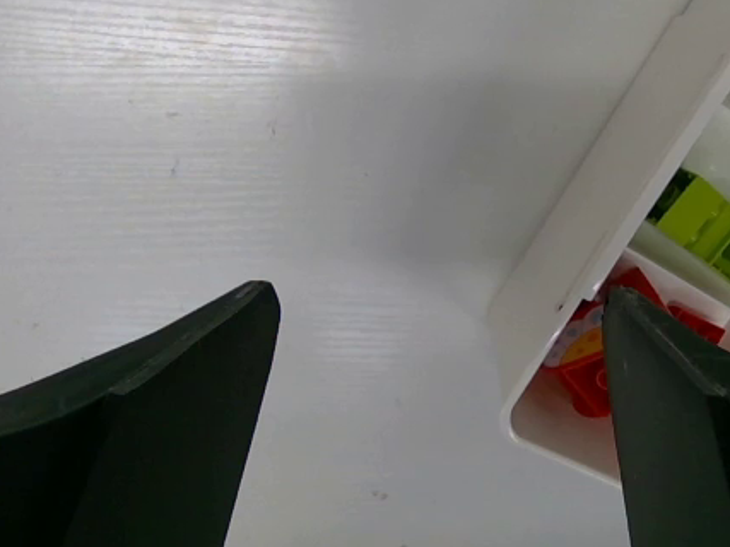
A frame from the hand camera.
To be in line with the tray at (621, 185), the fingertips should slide 7.4 cm to the right.
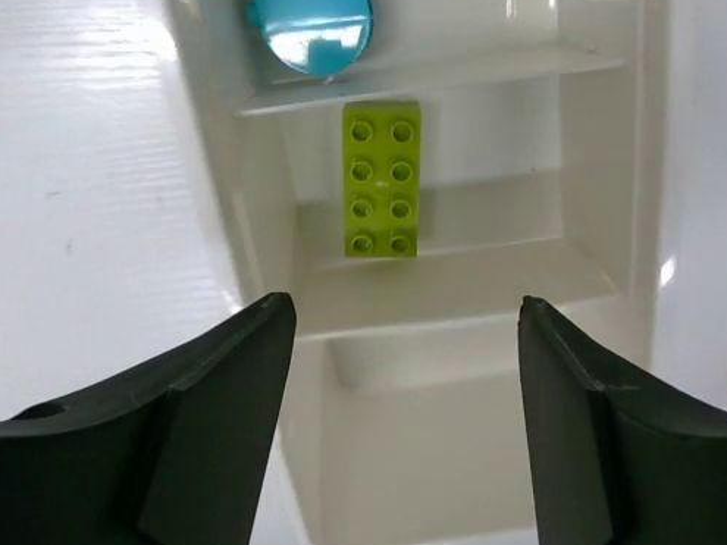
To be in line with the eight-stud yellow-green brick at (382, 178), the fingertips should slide 1.0 cm to the left.
